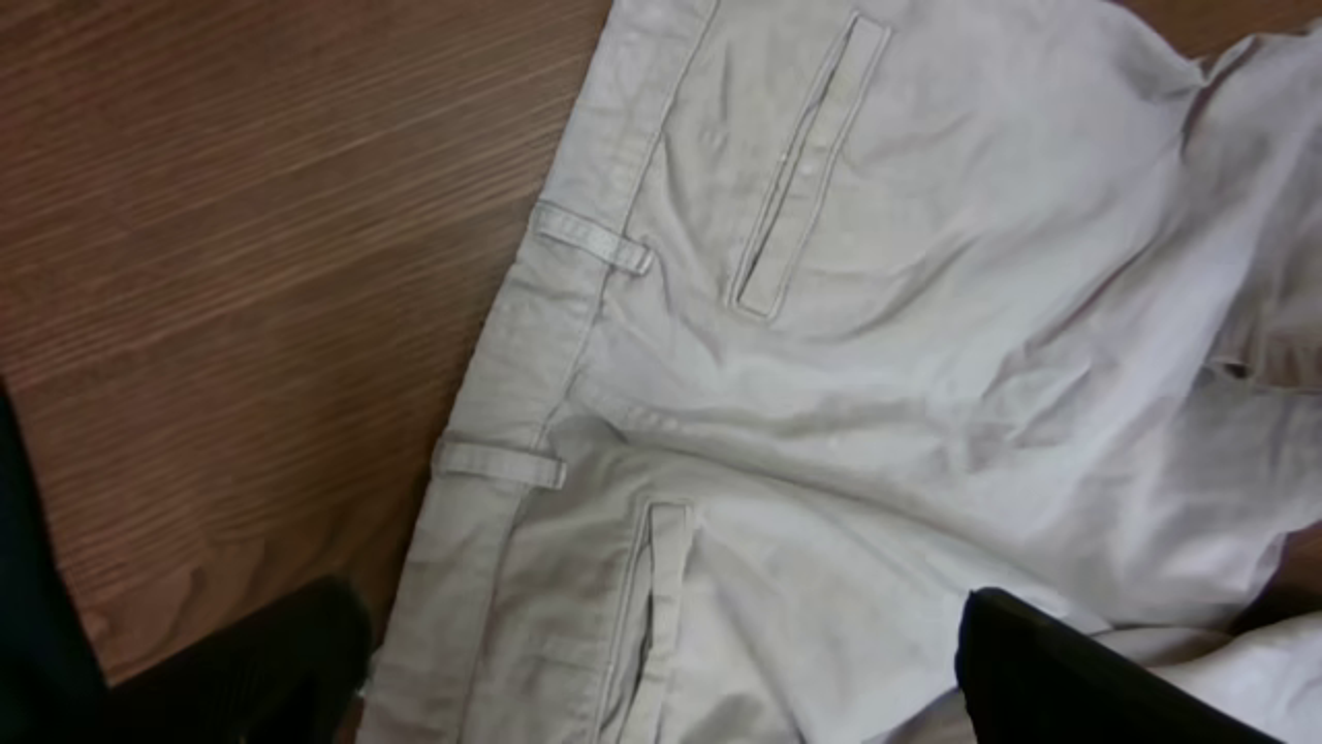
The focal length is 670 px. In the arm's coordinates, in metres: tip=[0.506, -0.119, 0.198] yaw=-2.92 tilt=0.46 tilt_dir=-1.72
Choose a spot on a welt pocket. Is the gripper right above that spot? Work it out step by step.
Welt pocket: pixel (792, 203)
Where the gripper would land: (578, 437)
Error right in the image ≈ 0.096 m
Error up in the image ≈ 0.108 m
Image right, in the arm's axes = (cos(yaw), sin(yaw)) = (cos(-2.92), sin(-2.92)) = (-0.976, -0.220)
Image up, in the arm's axes = (-sin(yaw), cos(yaw)) = (0.220, -0.976)
Move = error right × image right + error up × image up = 0.096 × (-0.976, -0.220) + 0.108 × (0.220, -0.976) = (-0.070, -0.127) m
New position = tip + move = (0.506, -0.119) + (-0.070, -0.127) = (0.436, -0.246) m
Distance to move = √((-0.070)² + (-0.127)²) = 0.145 m
Lined up (within 0.02 m)? 0.145 ≥ 0.02, so no
